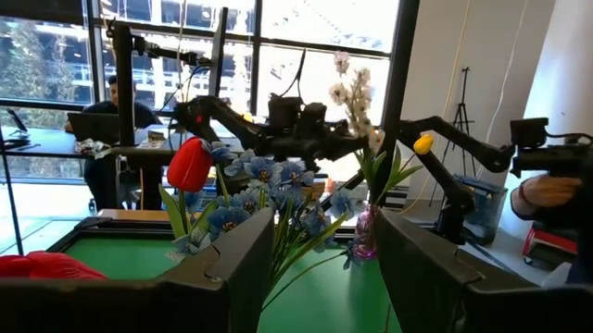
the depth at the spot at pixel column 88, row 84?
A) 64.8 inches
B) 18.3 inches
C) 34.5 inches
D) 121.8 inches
D)
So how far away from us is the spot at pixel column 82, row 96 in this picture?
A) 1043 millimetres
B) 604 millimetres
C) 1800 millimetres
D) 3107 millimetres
D)
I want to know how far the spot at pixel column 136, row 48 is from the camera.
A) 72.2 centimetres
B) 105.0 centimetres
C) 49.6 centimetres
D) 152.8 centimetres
B)
